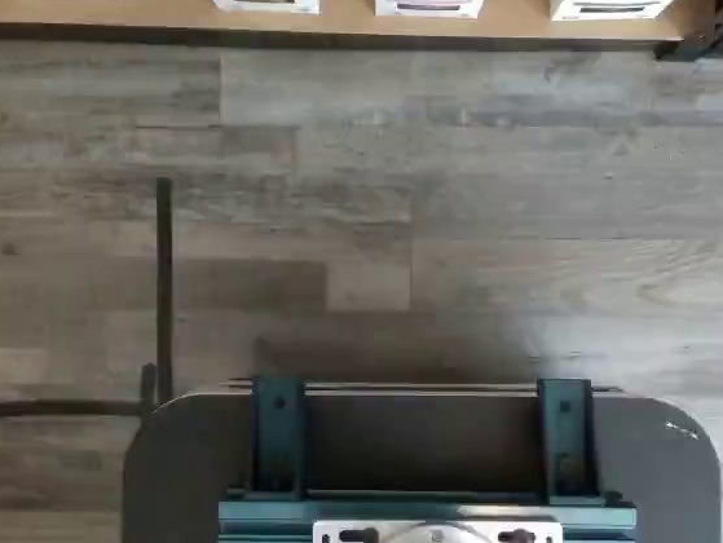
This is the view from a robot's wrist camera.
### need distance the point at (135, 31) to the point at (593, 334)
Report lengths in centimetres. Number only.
68.3

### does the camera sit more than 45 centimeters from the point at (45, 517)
Yep.

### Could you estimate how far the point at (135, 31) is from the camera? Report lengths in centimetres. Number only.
97.6

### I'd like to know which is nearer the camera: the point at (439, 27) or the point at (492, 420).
point at (492, 420)

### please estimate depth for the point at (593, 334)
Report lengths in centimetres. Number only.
97.8

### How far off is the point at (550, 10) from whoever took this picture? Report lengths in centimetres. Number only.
91.2

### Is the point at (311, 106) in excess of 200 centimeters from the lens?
Nope.

